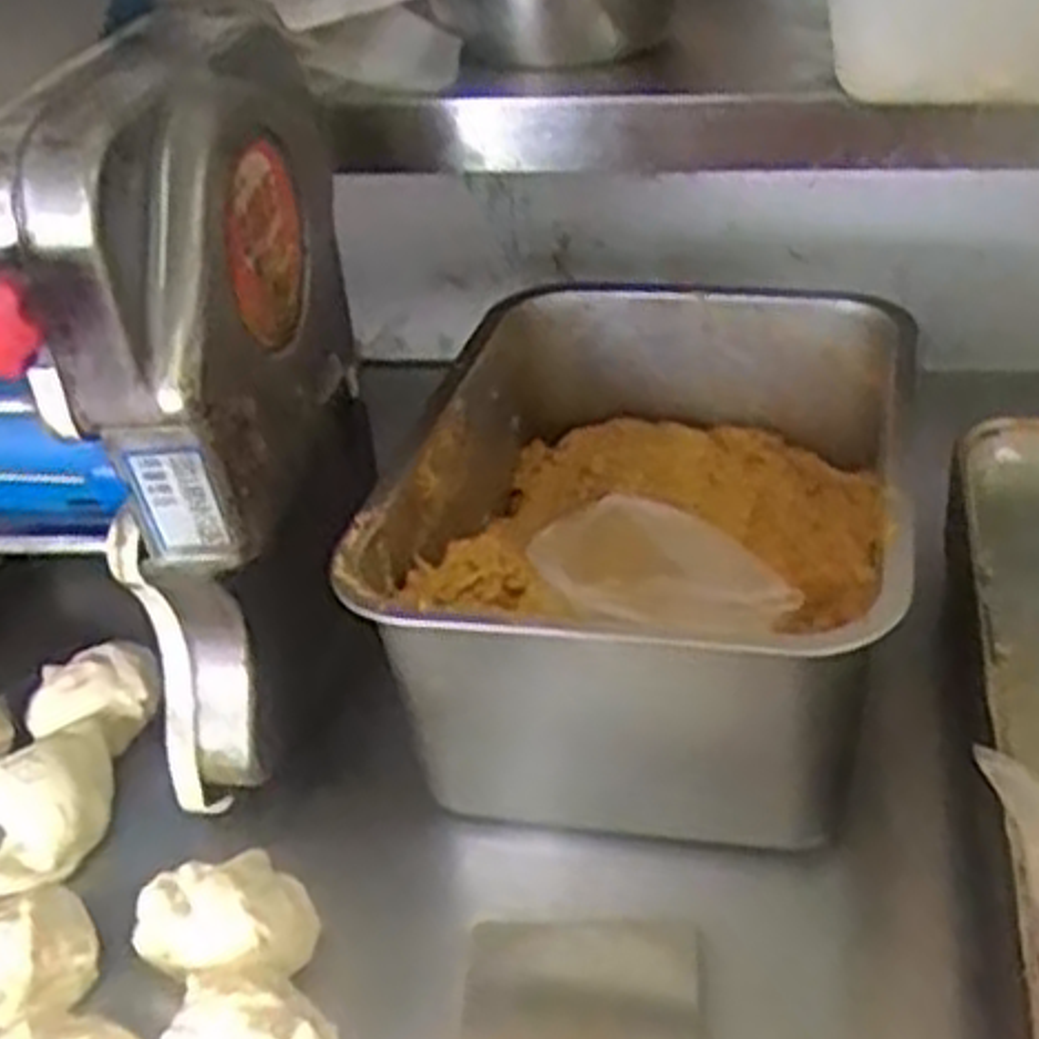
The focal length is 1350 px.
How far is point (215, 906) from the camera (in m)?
0.592
